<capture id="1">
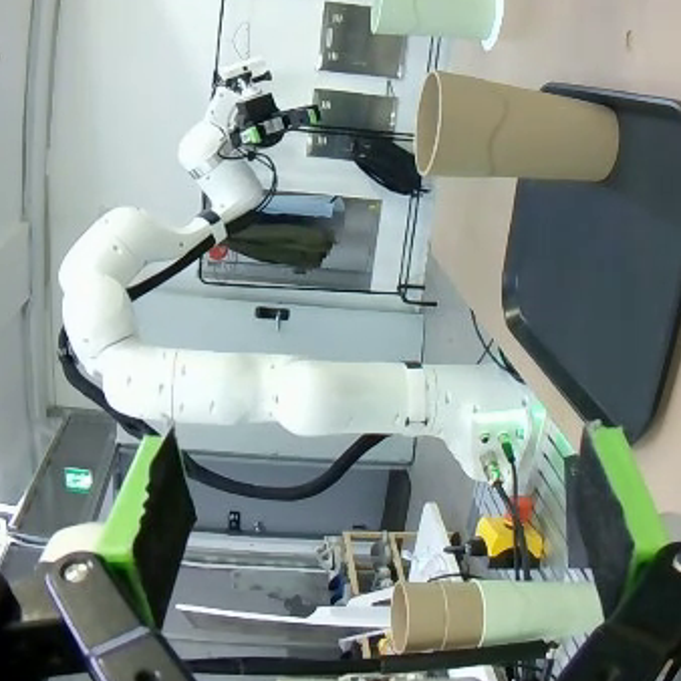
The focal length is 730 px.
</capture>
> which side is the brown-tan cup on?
right
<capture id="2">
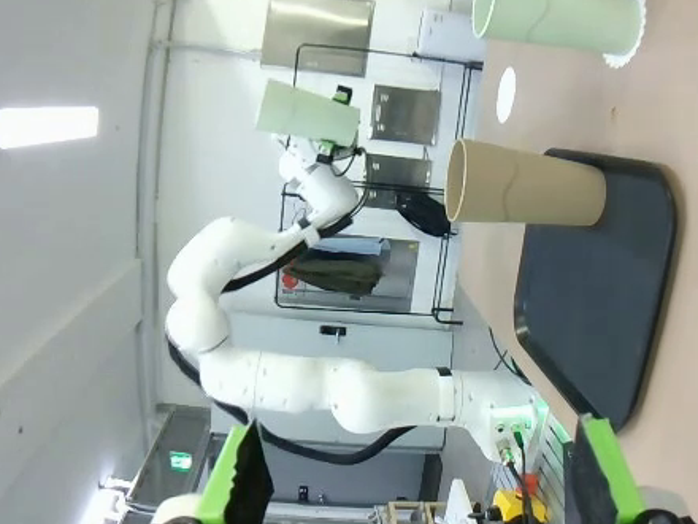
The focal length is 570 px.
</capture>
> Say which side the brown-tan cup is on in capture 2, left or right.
right
